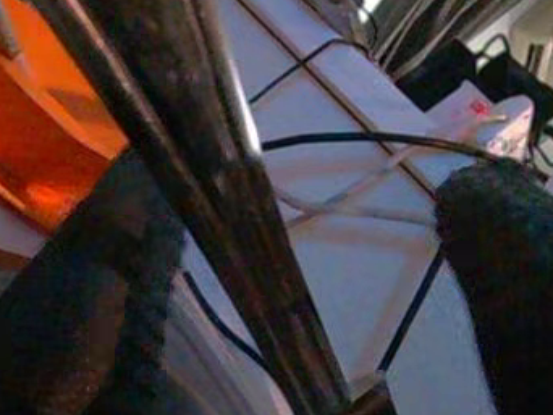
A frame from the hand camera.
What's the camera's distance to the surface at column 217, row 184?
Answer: 6.7 centimeters
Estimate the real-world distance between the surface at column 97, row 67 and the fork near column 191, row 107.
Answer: 1.0 centimeters
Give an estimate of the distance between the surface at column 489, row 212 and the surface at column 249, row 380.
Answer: 42.8 centimeters
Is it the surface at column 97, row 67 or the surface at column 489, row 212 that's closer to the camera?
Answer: The surface at column 97, row 67
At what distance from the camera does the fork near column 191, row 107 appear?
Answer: 6.3 centimeters
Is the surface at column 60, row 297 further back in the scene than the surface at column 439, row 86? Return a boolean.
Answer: False
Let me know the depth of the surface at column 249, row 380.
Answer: 49.5 centimeters
